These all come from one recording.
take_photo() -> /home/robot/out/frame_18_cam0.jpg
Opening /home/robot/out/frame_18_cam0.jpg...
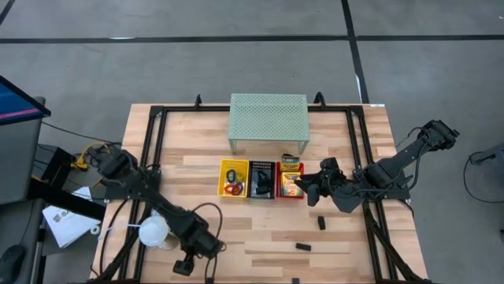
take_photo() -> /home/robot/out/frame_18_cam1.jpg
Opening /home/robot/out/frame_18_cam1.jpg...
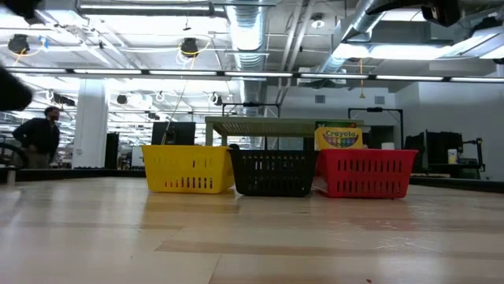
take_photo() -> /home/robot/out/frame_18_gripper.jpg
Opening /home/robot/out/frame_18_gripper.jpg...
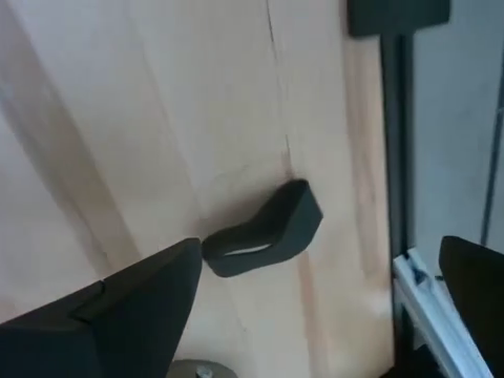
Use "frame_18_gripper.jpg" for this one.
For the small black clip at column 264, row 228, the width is 24 mm.
